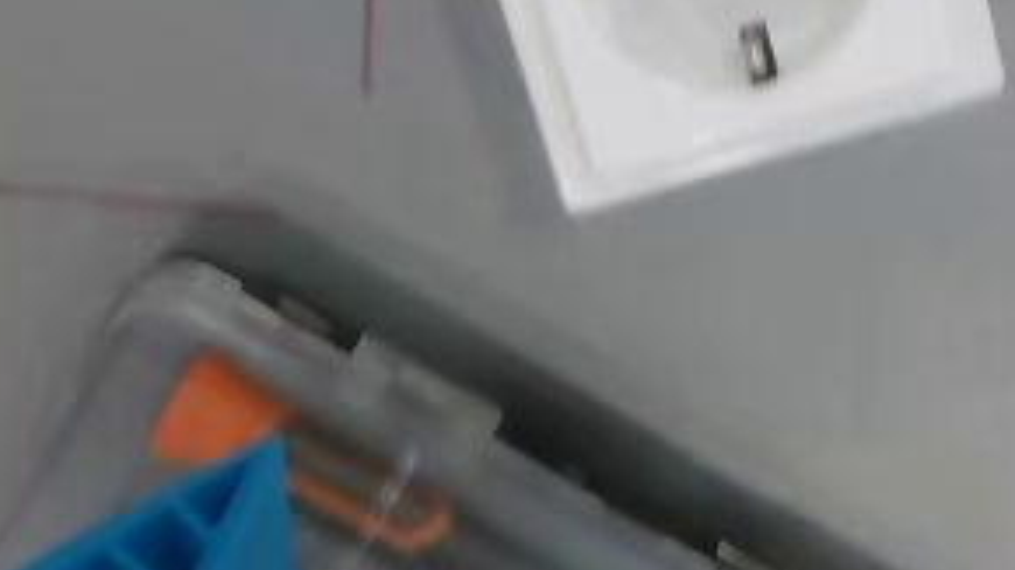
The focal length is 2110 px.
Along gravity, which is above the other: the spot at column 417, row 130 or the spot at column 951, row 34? The spot at column 951, row 34
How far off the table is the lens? 32.6 cm
